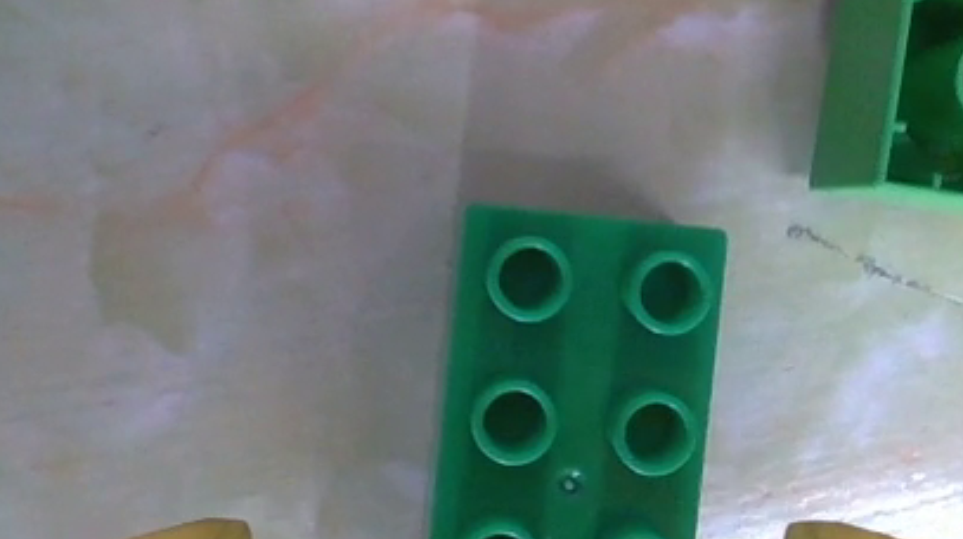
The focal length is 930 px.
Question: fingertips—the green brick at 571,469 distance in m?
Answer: 0.014 m

